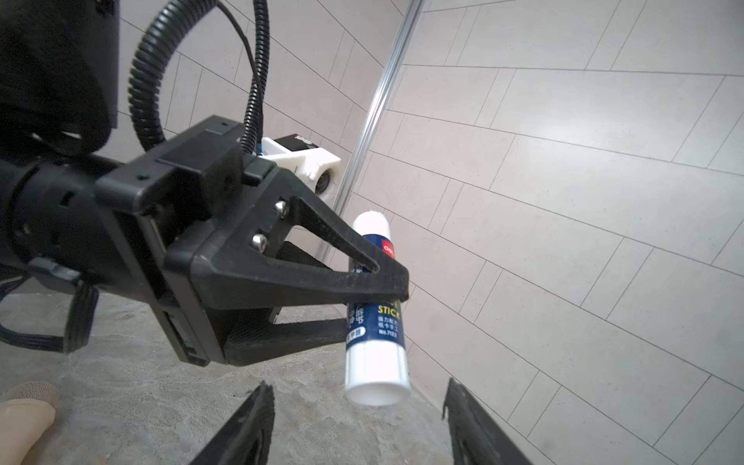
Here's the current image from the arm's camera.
The up/down offset of the glue stick from the tool axis, in the gripper's frame, is 0.6 cm up.
The horizontal offset in the image from the tool tip to the glue stick is 0.8 cm to the right.
